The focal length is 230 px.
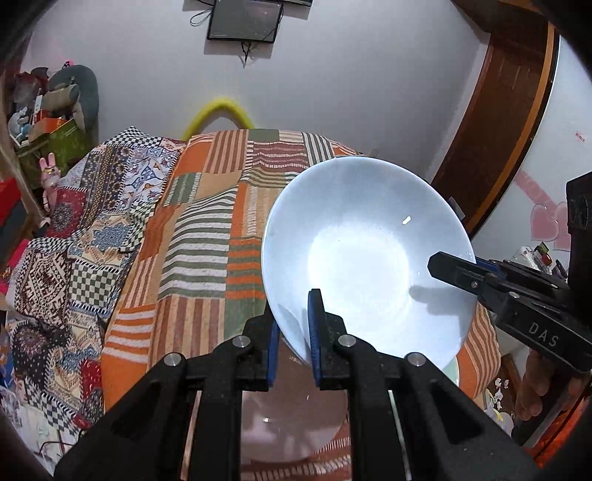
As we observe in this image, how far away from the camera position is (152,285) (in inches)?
12.72

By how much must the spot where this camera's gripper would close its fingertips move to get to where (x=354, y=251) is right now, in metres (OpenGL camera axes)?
(0.042, 0.026, -0.032)

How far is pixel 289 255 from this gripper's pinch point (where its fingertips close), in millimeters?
26

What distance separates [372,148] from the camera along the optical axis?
1.783 m

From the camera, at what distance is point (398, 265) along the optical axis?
16.1 centimetres

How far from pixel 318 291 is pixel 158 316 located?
0.274m

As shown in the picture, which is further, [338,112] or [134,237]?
[338,112]

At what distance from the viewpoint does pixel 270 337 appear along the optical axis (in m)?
0.082

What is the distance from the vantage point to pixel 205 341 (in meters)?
0.257

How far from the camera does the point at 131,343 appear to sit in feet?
0.819

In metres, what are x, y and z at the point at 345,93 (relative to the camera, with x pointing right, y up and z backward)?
(0.345, 1.041, -1.364)

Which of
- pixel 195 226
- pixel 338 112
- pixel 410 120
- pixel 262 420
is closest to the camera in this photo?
pixel 262 420

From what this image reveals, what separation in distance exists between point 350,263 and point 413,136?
2.150 m

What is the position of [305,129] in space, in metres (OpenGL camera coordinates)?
(0.060, 0.799, -1.520)

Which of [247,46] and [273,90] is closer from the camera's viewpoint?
[247,46]

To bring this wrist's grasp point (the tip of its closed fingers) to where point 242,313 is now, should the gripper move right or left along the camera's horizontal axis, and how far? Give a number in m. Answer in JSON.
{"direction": "left", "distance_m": 0.076}

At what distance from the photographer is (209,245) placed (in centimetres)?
36.0

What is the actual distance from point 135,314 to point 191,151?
1.876 feet

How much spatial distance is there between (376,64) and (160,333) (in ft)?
6.071

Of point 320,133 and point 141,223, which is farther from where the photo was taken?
point 320,133

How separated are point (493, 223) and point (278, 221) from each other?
1.538 metres

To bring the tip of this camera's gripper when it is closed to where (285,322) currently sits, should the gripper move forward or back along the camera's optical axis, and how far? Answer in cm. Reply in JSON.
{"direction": "back", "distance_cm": 3.5}

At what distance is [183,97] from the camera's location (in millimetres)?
1097

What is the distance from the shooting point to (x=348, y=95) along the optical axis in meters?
1.380

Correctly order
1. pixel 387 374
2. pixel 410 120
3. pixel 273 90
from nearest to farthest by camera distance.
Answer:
1. pixel 387 374
2. pixel 273 90
3. pixel 410 120

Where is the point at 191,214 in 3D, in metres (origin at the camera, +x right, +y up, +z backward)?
(-0.209, 0.049, -0.415)

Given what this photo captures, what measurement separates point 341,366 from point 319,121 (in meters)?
1.696
